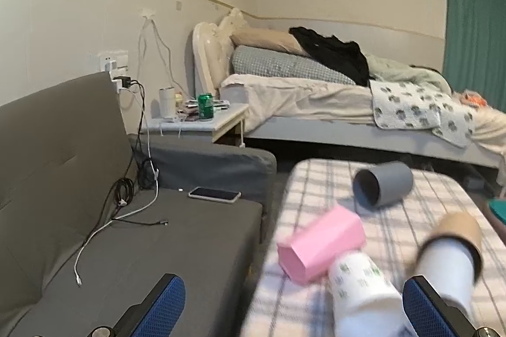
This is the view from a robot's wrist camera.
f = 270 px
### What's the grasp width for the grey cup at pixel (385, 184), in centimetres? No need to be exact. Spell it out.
Seven centimetres

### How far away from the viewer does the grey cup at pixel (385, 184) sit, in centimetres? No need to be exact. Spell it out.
Forty-two centimetres

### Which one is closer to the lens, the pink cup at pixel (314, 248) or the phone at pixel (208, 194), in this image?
The pink cup

